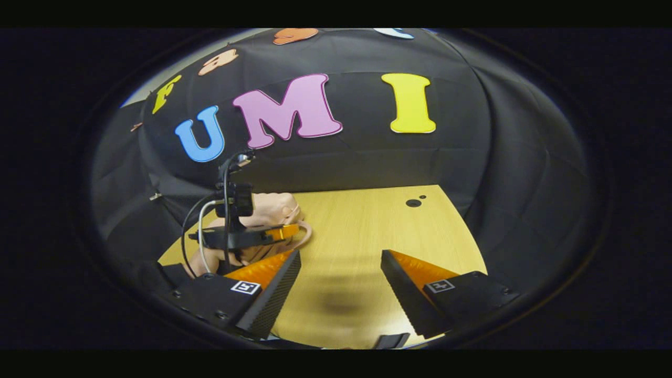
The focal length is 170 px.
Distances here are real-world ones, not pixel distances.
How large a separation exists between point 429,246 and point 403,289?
353 millimetres

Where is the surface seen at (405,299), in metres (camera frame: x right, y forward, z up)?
(0.045, 0.083, -0.080)

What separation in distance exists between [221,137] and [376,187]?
2.263 ft

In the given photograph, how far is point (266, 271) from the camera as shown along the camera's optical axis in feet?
0.335

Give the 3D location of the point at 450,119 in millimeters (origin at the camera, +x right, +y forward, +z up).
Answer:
(394, 427, 290)

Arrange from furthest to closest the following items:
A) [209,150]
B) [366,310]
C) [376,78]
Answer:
1. [209,150]
2. [376,78]
3. [366,310]

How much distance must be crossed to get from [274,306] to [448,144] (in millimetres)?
663

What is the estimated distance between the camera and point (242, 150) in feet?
1.829

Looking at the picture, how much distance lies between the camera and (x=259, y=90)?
1.411ft

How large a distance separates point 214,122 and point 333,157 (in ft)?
1.750

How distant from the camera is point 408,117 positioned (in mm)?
453

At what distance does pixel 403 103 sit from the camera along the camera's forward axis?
1.401ft

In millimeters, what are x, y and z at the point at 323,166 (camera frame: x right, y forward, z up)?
(-51, 616, 113)

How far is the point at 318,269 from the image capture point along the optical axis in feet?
1.220

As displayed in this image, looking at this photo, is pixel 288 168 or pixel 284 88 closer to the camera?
pixel 284 88

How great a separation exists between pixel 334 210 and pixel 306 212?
0.105m

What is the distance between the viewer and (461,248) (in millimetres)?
327

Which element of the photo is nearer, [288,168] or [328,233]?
[328,233]

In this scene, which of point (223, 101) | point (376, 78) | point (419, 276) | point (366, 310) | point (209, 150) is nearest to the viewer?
point (419, 276)

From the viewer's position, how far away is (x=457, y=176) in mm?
562

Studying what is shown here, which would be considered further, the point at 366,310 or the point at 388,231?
the point at 388,231

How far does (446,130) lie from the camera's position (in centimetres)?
45.4

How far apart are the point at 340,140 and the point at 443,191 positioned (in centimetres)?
45.4
